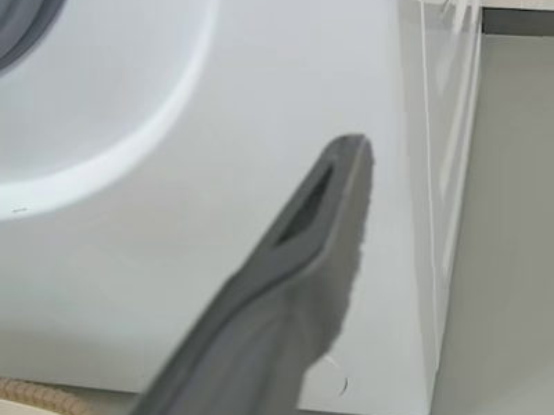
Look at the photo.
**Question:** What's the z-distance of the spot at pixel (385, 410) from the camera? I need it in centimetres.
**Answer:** It's 54.1 centimetres away.

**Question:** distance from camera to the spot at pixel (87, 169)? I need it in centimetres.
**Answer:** That's 43.0 centimetres.

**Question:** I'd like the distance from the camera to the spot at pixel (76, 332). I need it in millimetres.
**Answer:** Estimated at 553 millimetres.

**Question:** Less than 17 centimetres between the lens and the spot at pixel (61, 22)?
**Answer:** No.

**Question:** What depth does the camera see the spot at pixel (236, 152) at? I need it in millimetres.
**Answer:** 368 millimetres from the camera.

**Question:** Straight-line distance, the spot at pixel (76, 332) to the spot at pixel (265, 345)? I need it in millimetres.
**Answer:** It comes to 492 millimetres.

